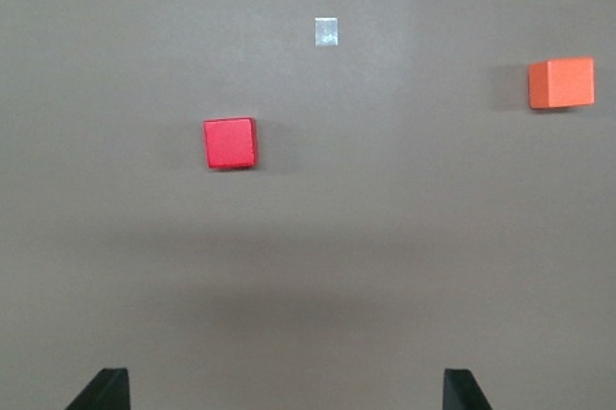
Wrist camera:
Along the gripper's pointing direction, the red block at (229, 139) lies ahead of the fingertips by 38.0 cm.
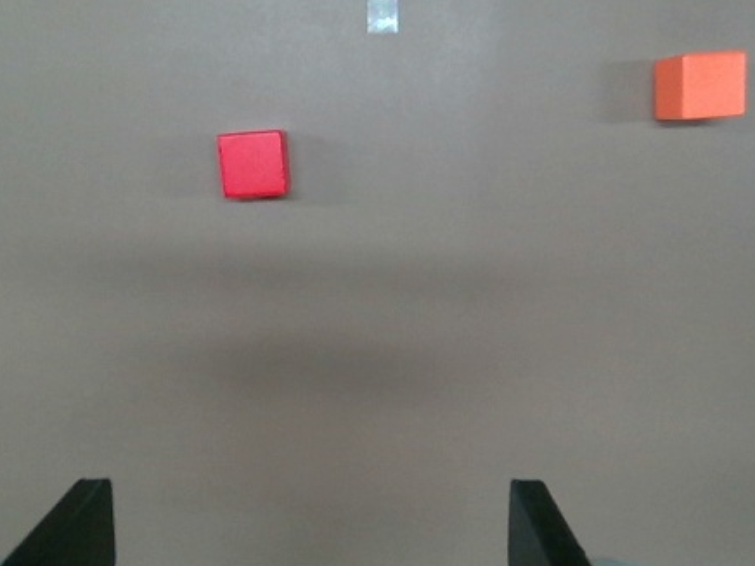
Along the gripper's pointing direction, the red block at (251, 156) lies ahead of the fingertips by 35.1 cm.
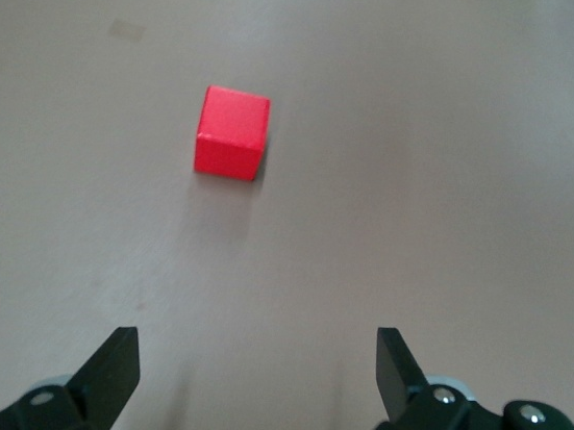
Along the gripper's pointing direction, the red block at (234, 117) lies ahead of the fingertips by 13.9 cm.
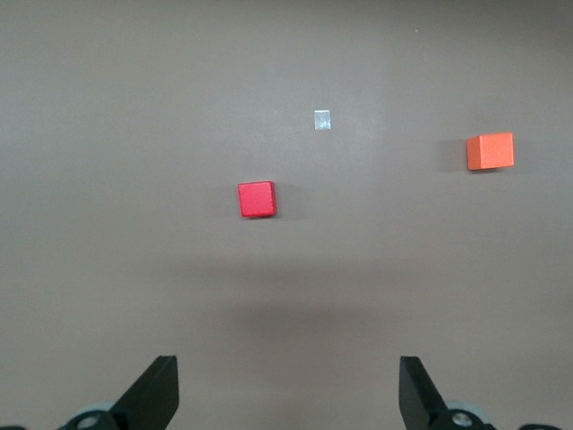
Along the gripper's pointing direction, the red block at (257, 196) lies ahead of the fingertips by 38.7 cm.
